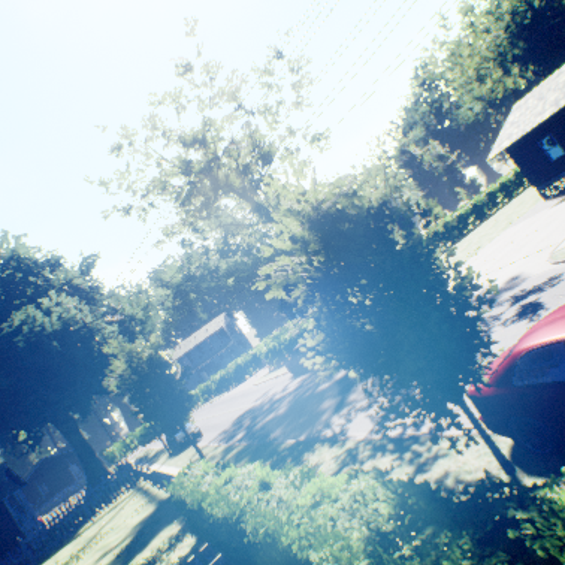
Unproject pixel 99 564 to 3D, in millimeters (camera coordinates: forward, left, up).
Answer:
(17981, 7102, -10864)

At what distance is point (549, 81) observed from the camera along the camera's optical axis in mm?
33669

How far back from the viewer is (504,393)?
7168mm

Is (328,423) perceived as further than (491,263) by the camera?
No

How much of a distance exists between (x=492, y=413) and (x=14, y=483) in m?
43.2

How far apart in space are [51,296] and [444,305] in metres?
48.2

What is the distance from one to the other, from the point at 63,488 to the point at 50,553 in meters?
51.6

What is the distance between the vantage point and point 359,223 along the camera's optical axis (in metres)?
6.49

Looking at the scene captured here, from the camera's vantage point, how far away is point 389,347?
676 centimetres

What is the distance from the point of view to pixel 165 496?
22.0m

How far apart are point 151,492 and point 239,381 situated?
31070 millimetres

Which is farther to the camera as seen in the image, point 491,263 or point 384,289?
point 491,263

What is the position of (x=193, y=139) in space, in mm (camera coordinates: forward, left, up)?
(32426, 6163, 9763)

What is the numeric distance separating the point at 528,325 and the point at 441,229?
741cm

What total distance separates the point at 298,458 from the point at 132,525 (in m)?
11.2

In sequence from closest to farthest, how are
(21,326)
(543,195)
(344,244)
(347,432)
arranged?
(344,244) < (347,432) < (543,195) < (21,326)

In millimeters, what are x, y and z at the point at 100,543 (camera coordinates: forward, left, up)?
(21478, 8410, -12007)

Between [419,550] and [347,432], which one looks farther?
[347,432]

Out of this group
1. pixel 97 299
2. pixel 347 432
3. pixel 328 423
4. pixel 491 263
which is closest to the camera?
pixel 347 432

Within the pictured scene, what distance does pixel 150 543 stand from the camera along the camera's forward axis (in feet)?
53.2

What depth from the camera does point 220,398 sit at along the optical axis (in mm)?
54295

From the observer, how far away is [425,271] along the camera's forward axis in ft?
22.6

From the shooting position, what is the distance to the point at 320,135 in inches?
1375
